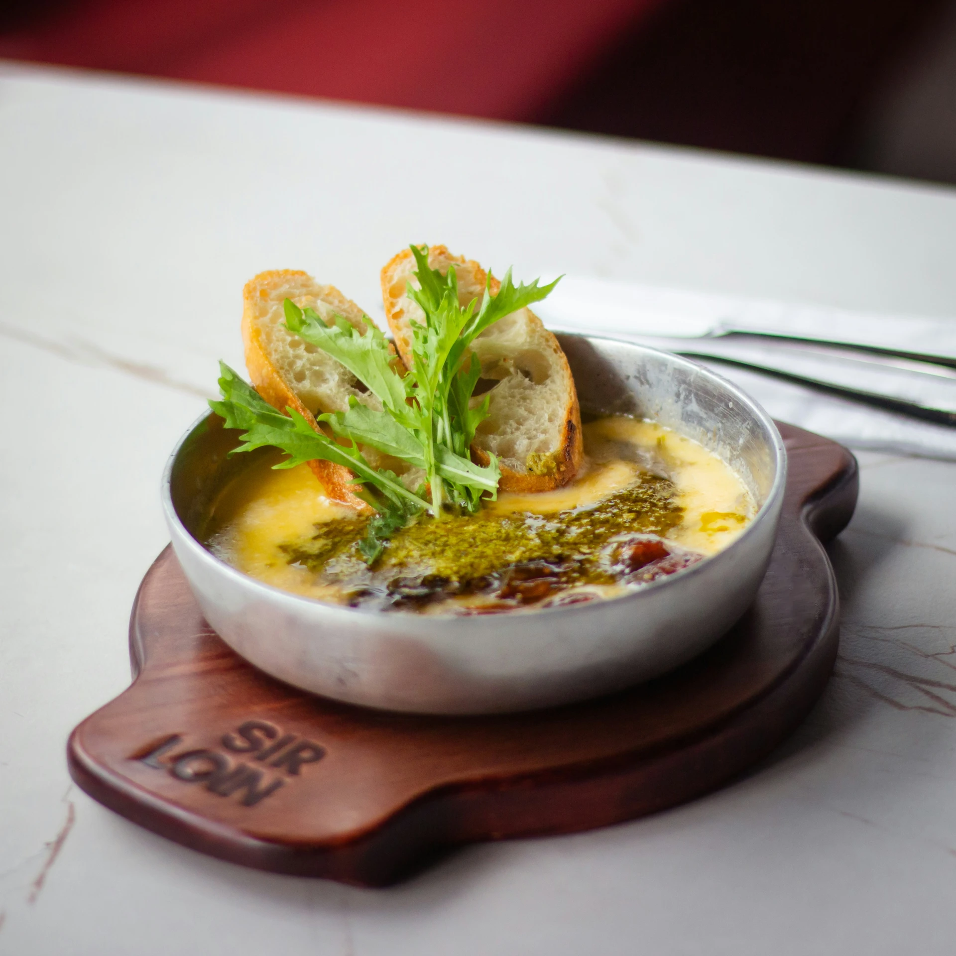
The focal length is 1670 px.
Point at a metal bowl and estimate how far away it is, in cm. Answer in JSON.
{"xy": [502, 641], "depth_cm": 38.5}
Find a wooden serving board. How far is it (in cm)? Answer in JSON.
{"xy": [452, 770], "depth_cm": 39.2}
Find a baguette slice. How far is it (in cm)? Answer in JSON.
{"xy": [510, 374], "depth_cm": 51.6}
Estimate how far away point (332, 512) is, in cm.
48.3
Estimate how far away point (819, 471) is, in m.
0.50
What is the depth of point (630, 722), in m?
0.40
